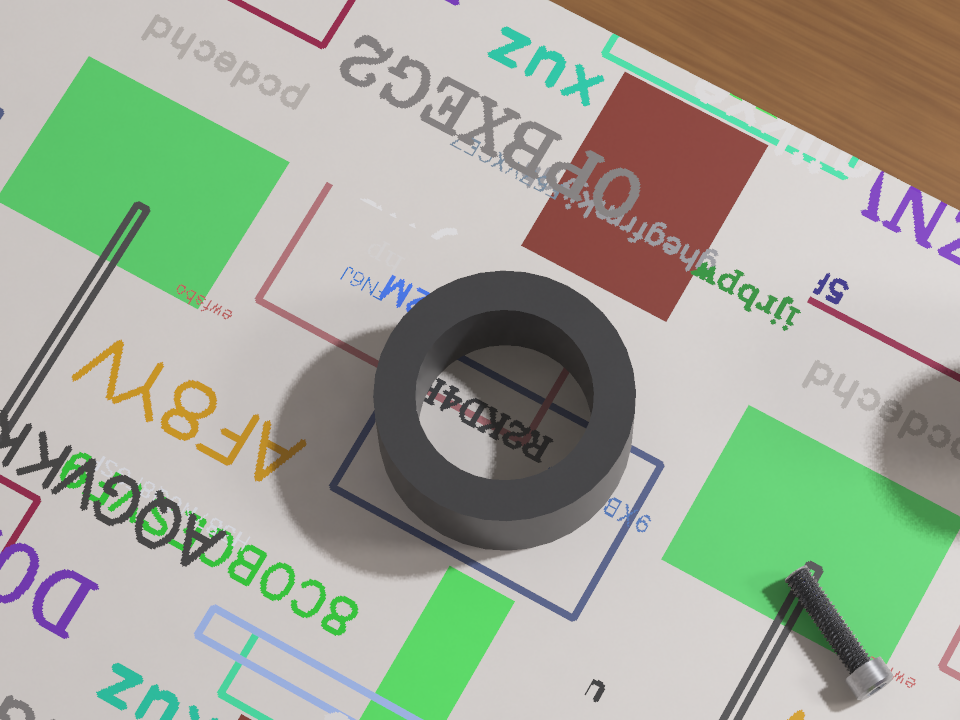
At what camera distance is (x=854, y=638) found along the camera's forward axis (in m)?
1.445

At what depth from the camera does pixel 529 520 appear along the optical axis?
142.8 centimetres

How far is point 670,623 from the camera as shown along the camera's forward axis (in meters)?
1.460

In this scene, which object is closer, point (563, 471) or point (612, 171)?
point (563, 471)

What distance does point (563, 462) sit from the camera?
1.433 m

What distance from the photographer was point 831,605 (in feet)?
4.755

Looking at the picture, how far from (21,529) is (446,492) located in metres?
0.192

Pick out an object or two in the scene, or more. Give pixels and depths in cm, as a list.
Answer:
- bolt (840, 637): 144.3 cm

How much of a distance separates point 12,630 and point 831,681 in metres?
0.353

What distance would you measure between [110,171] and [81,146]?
0.060ft

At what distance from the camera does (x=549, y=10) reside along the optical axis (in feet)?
5.087

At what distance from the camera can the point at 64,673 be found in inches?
57.35

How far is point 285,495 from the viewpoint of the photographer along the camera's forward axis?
148.0 centimetres

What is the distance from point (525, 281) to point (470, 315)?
28 millimetres

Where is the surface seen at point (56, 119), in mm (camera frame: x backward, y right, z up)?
(-1537, -192, 109)

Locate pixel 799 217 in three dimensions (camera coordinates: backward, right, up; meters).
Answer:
(-1.517, 0.143, 0.064)
